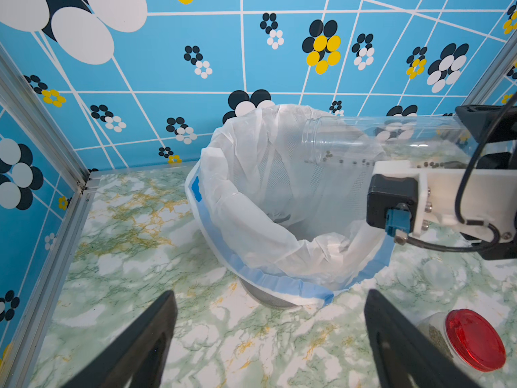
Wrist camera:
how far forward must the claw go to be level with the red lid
10.7cm

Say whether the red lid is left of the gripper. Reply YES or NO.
NO

